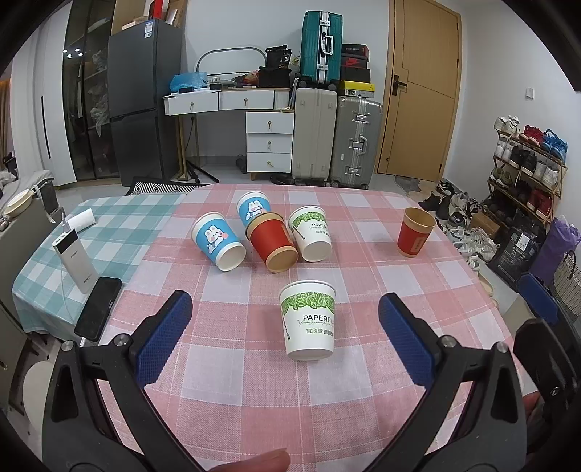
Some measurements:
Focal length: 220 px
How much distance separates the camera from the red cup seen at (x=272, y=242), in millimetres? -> 379 millimetres.
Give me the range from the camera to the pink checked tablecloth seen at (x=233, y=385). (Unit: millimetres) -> 225 millimetres.
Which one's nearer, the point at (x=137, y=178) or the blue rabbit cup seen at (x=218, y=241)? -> The blue rabbit cup seen at (x=218, y=241).
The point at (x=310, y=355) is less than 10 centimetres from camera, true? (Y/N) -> N.
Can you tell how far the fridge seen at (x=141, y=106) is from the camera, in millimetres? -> 1478 millimetres.
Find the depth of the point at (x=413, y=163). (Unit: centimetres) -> 246.1 centimetres.
